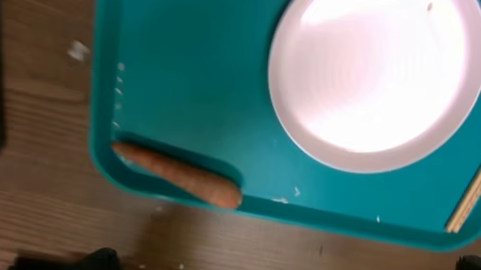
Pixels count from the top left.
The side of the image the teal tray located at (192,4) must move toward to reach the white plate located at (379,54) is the right.
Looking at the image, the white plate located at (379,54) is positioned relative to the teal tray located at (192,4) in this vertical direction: down.
